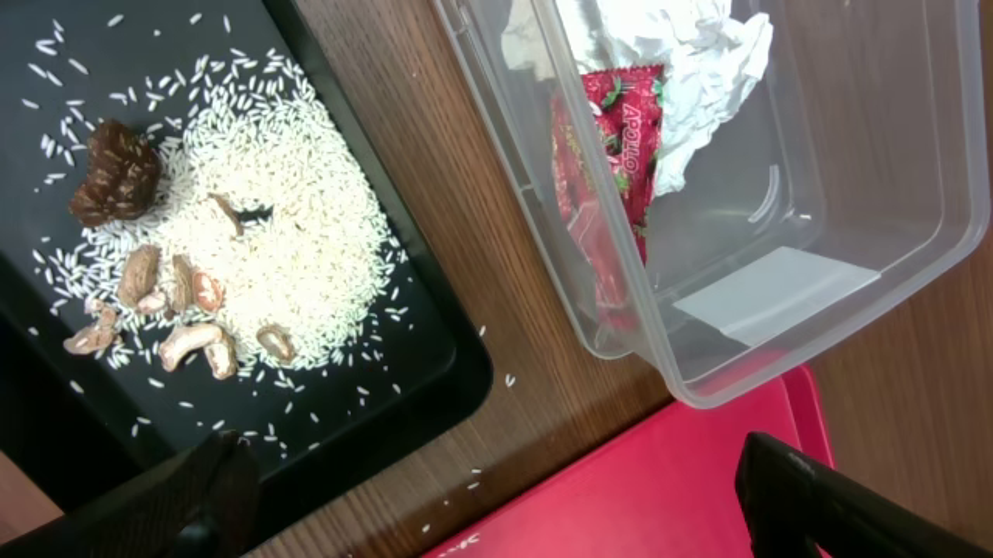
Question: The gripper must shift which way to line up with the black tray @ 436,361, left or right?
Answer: left

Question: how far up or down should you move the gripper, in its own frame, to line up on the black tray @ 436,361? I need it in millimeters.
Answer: 92 mm down

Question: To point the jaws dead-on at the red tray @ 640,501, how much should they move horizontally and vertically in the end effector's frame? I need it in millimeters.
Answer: 97 mm right; 216 mm down

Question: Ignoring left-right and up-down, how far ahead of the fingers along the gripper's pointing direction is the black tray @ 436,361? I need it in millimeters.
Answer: 162 mm

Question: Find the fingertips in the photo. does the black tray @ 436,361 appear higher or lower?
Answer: higher

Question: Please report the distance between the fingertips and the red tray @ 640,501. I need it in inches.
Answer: 11.5 in

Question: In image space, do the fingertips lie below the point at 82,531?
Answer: no

